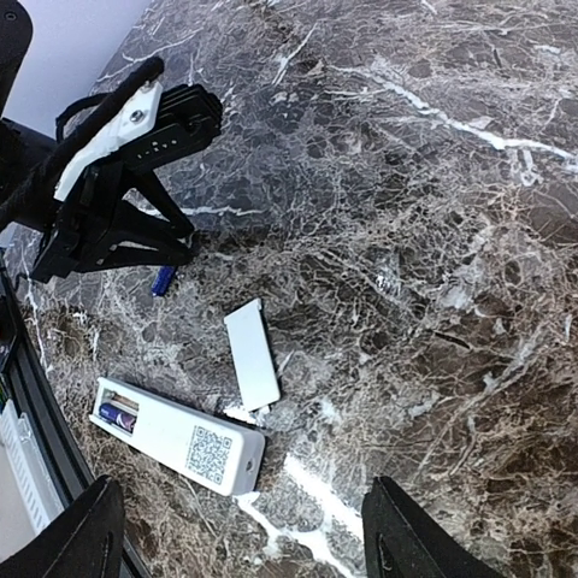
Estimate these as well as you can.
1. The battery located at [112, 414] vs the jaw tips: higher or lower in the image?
Higher.
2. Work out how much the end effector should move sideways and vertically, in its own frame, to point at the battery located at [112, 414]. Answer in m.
0.092 meters to the left, 0.107 meters down.
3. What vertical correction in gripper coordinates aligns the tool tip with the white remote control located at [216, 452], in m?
0.074 meters down.
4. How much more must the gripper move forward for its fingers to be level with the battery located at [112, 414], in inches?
5.6 inches.
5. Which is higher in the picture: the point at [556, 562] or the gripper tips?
The gripper tips.
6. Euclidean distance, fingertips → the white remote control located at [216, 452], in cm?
11.2 centimeters.
